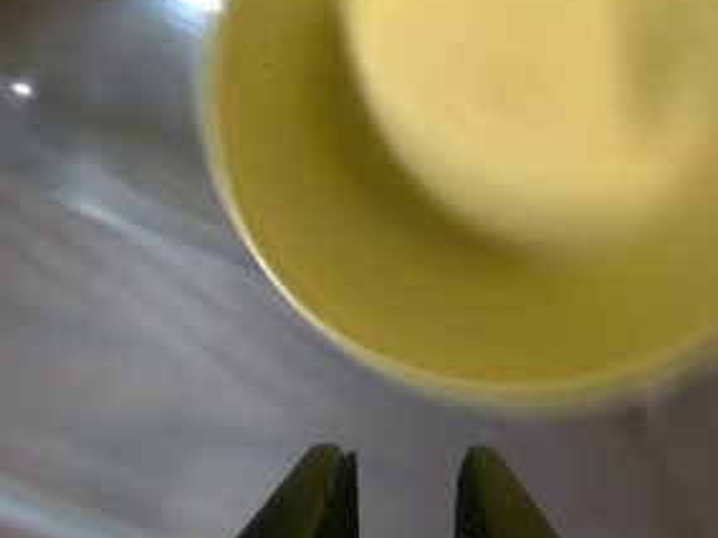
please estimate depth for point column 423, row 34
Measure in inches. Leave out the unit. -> 7.3
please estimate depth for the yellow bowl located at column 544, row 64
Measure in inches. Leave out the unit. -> 7.3
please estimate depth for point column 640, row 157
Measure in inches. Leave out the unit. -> 7.3
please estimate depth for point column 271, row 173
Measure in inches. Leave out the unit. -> 6.7
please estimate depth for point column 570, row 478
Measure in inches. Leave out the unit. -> 9.5
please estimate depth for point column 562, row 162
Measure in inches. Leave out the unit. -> 7.5
